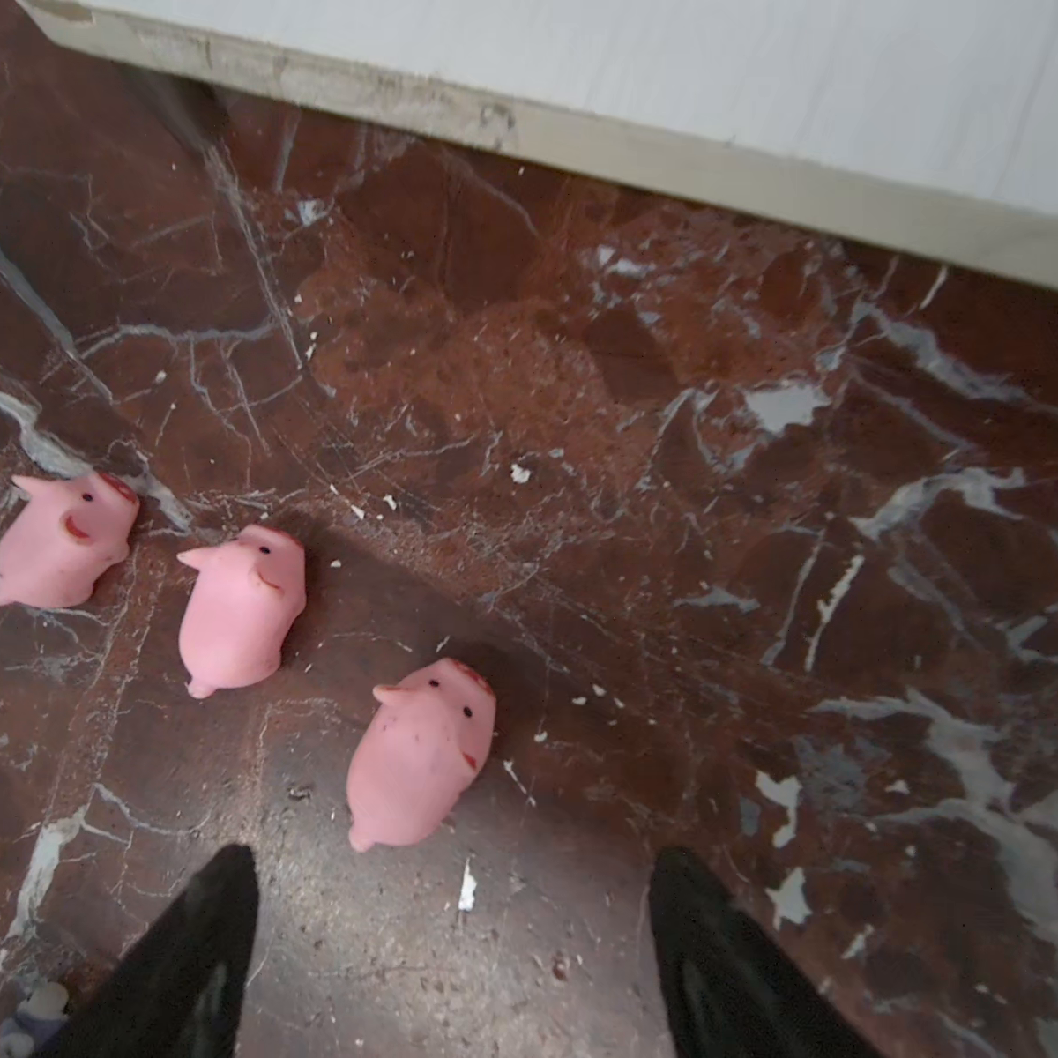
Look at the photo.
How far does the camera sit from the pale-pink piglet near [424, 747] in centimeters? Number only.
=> 15.3
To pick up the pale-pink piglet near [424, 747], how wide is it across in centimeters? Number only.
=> 3.1
